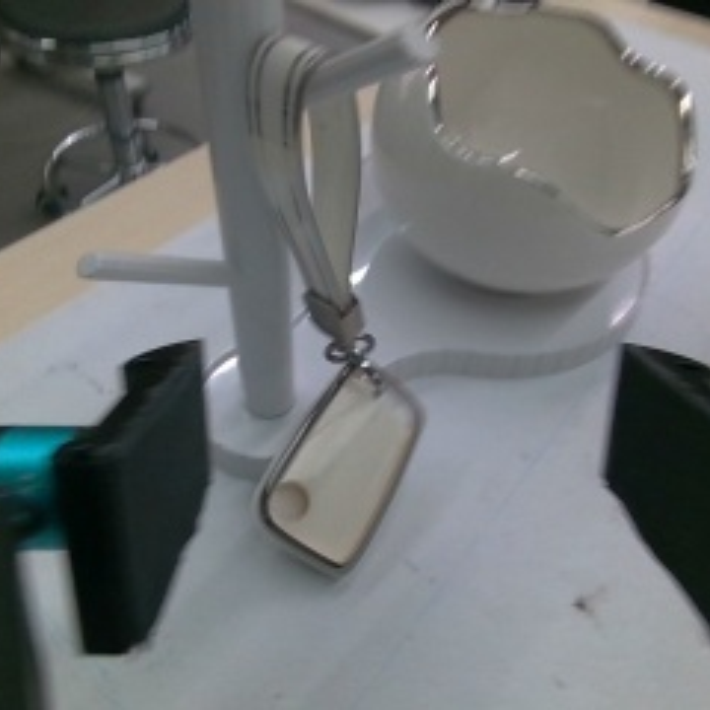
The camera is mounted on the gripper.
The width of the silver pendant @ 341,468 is 4.1 cm.
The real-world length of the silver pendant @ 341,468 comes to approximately 6.6 cm.
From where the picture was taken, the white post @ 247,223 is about 17.4 cm away.
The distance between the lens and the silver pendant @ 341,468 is 21.5 cm.
